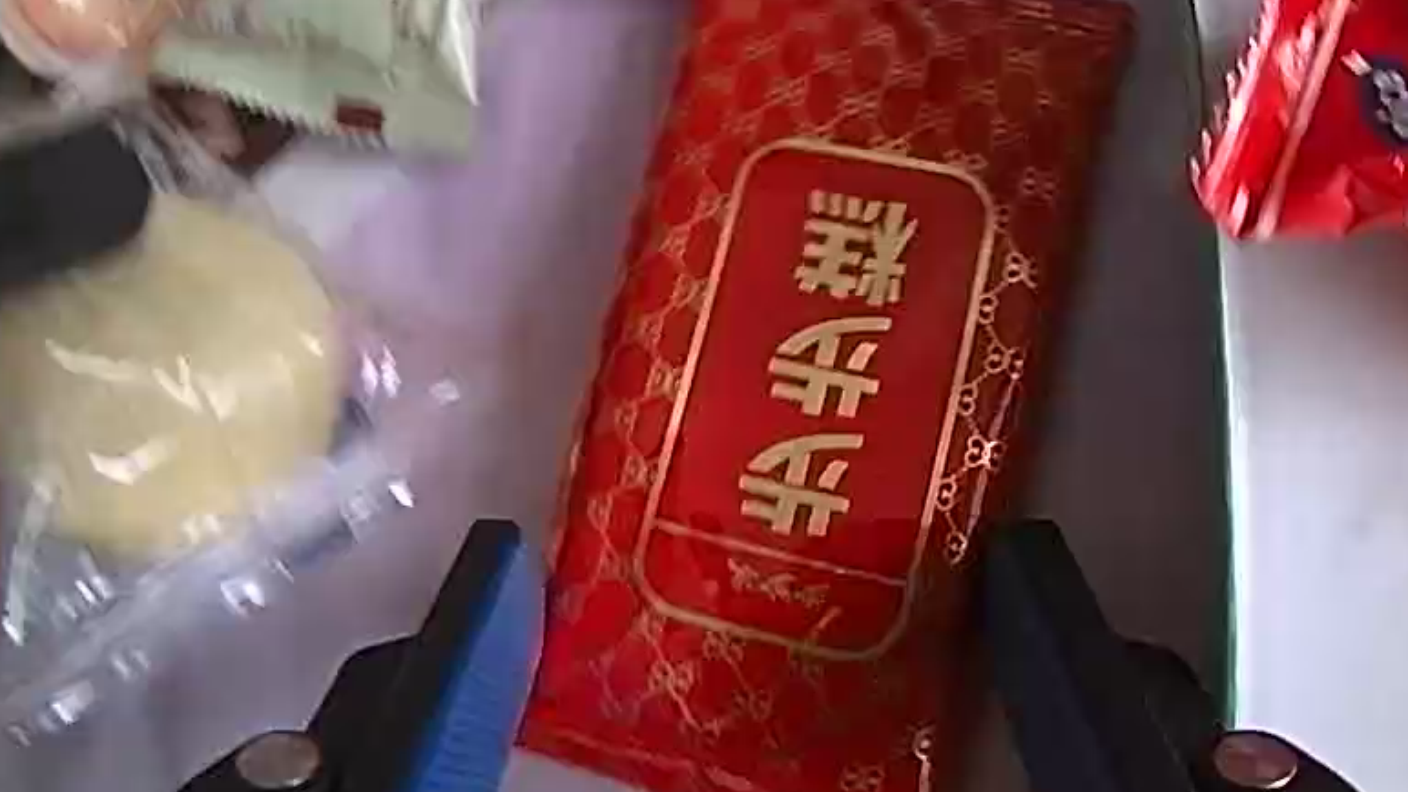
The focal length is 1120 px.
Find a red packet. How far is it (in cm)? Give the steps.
Location: (878, 141)
Opposite edges: (599, 363), (1020, 453)
Span in pixels = sqrt((1020 - 599)^2 + (453 - 363)^2) = 431 px
True span: about 5.1 cm
Distance = focal length * true span / span in pixels = 1120 * 5.1 / 431 = 13.3 cm
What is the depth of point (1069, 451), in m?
0.129
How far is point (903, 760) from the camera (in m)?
0.115
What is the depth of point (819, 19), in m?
0.147
